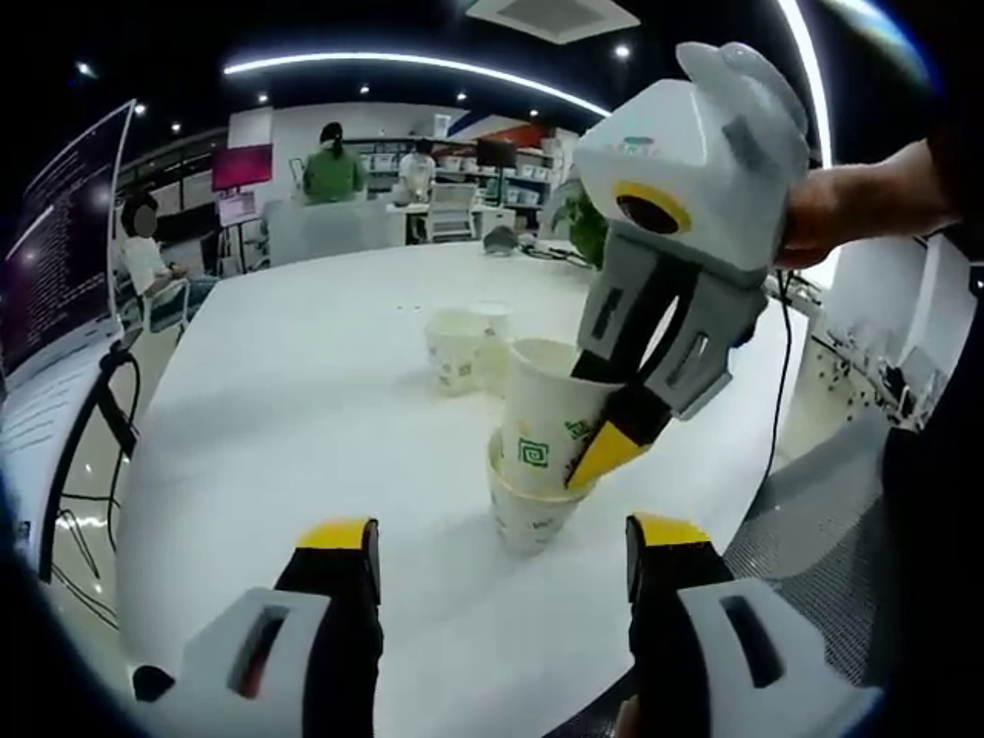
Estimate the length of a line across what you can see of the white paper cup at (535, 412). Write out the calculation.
Real size ≈ 4.9 cm
Opposite edges: (505, 396), (586, 441)
Size in the image = √((586 − 505)² + (441 − 396)²) = 93 px
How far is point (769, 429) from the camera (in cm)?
37.0
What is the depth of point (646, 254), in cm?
13.7
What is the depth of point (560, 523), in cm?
20.3
